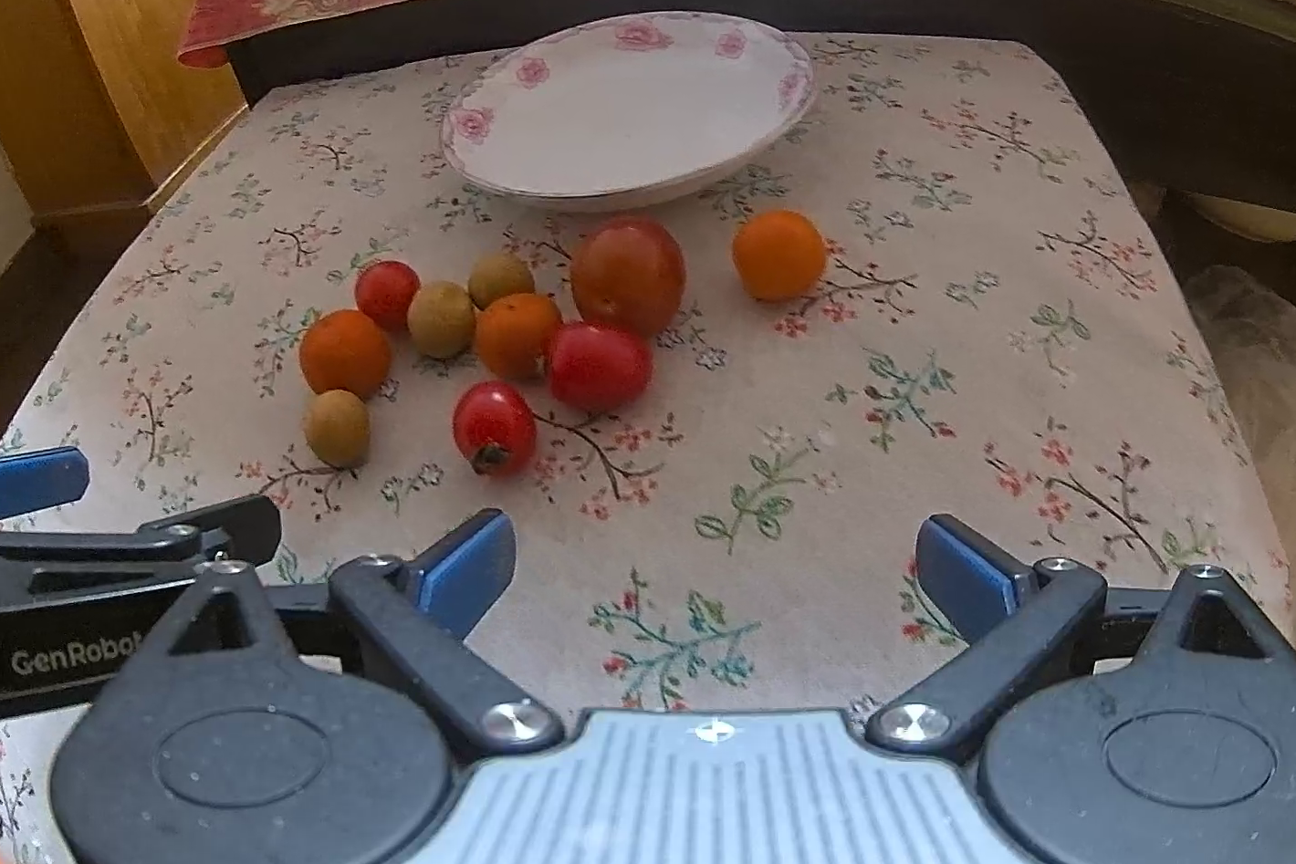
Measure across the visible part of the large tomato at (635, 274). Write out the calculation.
Physical size ≈ 4.0 cm
Edge pixels: (573, 257), (685, 289)
Size in pixels = √((685 − 573)² + (289 − 257)²) = 116 px
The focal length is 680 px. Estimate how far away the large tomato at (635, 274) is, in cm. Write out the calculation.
Depth = focal length × physical size / size in pixels = 680 × 4.0 / 116 = 23.4 cm
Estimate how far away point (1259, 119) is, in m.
0.367
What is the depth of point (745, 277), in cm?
24.3
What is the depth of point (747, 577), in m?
0.185
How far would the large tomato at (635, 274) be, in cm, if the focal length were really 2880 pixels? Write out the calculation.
Depth = focal length × physical size / size in pixels = 2880 × 4.0 / 116 = 99.3 cm
